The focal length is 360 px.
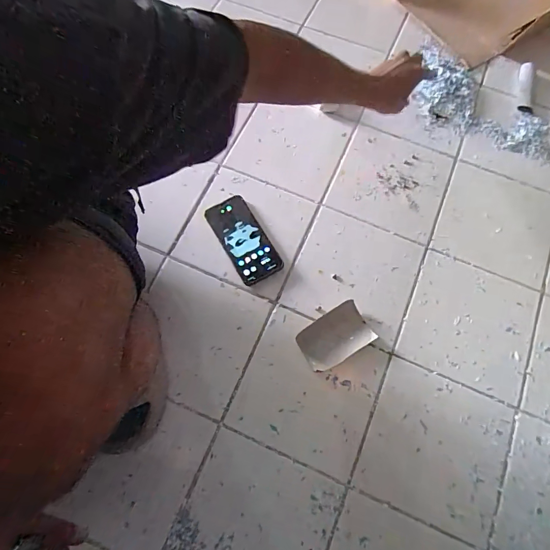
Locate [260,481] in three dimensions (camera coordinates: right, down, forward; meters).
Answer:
(-0.021, 0.293, 0.505)

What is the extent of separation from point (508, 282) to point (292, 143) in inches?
18.08

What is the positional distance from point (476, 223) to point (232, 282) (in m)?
0.451

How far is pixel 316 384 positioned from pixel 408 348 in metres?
0.161

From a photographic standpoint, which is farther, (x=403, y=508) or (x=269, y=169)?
(x=269, y=169)

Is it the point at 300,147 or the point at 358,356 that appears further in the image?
the point at 300,147

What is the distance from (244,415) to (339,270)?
0.907 feet

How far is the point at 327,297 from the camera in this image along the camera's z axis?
588 mm

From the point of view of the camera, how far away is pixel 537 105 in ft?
2.386

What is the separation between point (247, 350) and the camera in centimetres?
56.3

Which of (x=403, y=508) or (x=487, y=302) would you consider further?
(x=487, y=302)

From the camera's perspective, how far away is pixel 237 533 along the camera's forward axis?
48.9 cm

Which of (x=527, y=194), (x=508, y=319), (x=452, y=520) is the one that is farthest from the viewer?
(x=527, y=194)

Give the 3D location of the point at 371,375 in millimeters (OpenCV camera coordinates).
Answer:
(151, 158, 556)

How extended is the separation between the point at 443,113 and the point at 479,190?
0.589 feet

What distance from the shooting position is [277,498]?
19.63 inches

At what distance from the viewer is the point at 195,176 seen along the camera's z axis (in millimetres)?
662

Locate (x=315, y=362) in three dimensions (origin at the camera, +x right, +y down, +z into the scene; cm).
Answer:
(6.3, 13.5, 55.0)

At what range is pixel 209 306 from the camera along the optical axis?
1.926 ft

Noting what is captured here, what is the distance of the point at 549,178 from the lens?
0.671 metres

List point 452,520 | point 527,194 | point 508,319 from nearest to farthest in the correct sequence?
1. point 452,520
2. point 508,319
3. point 527,194

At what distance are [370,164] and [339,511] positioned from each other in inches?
22.64

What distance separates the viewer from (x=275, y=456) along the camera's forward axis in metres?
0.515
